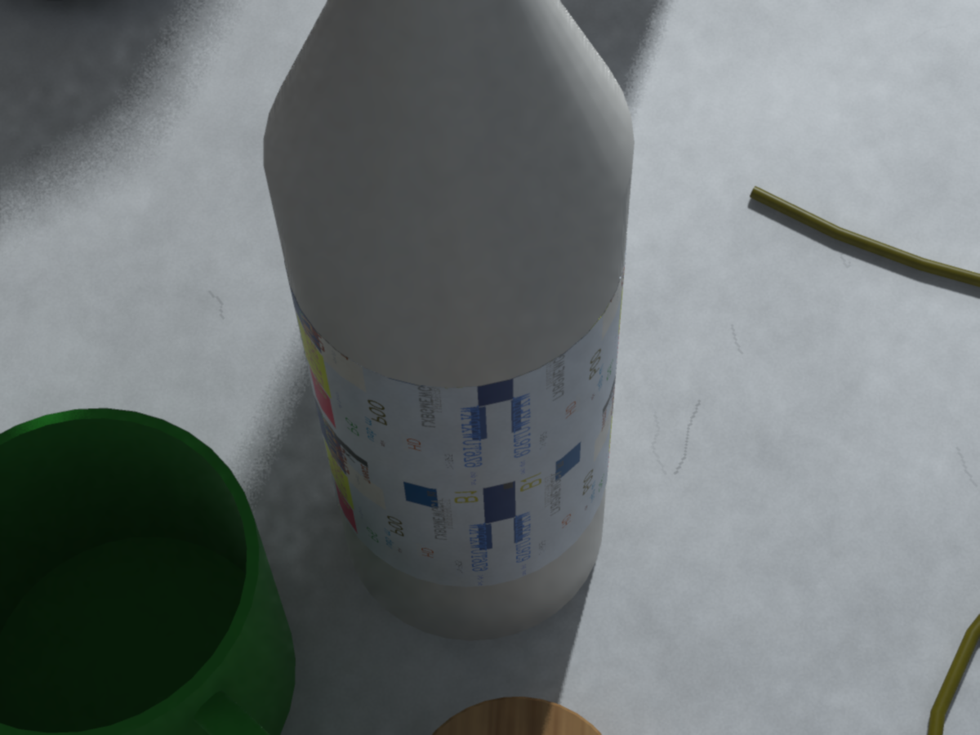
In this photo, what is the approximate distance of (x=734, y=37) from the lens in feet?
2.03

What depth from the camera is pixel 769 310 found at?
56.7 cm

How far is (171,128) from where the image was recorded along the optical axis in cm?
60.6

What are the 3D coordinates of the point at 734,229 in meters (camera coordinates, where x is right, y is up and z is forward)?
(0.078, 0.044, 0.582)

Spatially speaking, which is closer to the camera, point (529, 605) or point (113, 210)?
point (529, 605)

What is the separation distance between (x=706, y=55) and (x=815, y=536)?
17.9 cm

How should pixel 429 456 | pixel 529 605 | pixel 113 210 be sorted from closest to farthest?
pixel 429 456
pixel 529 605
pixel 113 210

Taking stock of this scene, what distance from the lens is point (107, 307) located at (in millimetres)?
573

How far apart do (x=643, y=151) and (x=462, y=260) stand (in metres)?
0.26

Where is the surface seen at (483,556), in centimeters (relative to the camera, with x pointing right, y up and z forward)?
(-0.2, -4.8, 46.4)

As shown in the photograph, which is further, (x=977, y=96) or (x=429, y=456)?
(x=977, y=96)

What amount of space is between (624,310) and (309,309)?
19.8 cm

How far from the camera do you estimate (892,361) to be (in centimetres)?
55.8

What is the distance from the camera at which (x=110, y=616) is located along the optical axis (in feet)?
1.70

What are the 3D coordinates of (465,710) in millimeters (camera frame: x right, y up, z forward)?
(-6, -91, 480)

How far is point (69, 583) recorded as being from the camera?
52.3 cm

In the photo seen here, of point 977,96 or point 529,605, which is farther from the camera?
point 977,96

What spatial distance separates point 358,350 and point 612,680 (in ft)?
0.55

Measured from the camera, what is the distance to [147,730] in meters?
0.43

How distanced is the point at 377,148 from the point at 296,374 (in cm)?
23.1

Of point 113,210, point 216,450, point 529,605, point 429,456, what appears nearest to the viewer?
point 429,456

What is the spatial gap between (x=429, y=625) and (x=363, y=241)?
0.19 m

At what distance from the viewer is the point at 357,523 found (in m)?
0.48
